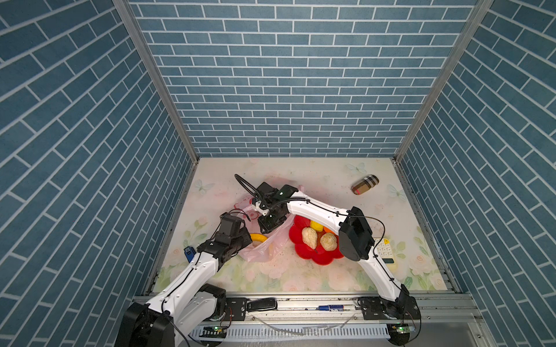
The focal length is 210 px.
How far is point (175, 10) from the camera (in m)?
0.734
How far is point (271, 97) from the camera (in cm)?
98.6
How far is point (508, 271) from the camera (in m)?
0.646
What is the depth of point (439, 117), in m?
0.948
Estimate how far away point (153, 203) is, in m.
0.890
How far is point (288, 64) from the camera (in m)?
0.869
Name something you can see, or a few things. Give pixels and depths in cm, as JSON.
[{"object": "blue pen", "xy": [338, 307], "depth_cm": 74.8}, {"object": "plaid glasses case", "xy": [370, 181], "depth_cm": 109.2}, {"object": "aluminium front rail", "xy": [251, 321], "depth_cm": 73.3}]
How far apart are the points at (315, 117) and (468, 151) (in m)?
0.630
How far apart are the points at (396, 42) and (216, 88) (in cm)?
74.8
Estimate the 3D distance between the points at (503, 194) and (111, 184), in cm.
122.4
